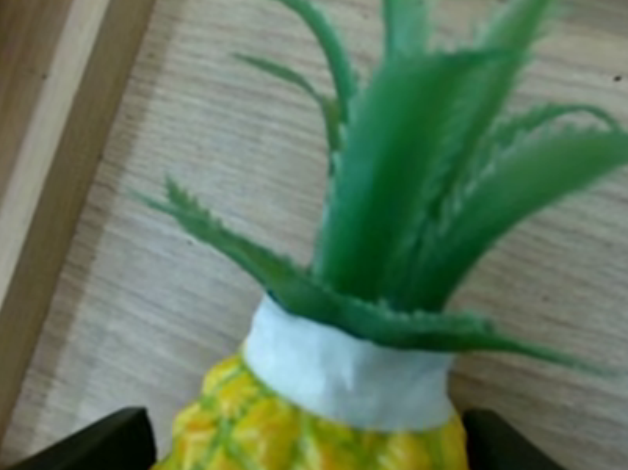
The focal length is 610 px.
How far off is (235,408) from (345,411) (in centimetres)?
1.7

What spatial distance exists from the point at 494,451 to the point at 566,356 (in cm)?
3.7

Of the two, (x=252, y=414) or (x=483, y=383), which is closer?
(x=252, y=414)

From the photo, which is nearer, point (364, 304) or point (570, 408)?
point (364, 304)

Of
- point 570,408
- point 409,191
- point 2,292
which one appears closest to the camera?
point 409,191

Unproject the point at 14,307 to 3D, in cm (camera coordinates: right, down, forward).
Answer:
(-6.8, 1.7, 14.4)

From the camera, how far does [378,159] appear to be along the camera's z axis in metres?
0.084

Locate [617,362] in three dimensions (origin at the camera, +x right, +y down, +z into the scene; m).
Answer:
(0.063, 0.026, 0.118)

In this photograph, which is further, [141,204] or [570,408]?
[141,204]

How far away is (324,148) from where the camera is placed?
0.140m

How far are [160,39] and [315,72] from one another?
4.0 cm

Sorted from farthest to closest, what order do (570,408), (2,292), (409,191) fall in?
1. (2,292)
2. (570,408)
3. (409,191)

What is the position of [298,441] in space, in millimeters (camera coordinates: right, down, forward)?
(-2, 29, 85)

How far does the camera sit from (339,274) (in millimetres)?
89

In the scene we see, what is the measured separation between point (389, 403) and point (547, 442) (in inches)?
2.08

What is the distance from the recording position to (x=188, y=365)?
0.143 m

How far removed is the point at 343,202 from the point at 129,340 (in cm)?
8.3

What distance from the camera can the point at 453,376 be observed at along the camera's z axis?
4.99 inches

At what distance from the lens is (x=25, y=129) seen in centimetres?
17.2

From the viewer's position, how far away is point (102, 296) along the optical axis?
5.94 inches

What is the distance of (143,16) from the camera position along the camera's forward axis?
15.2cm

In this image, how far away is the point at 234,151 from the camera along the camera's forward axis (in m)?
0.146

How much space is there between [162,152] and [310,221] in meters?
0.041
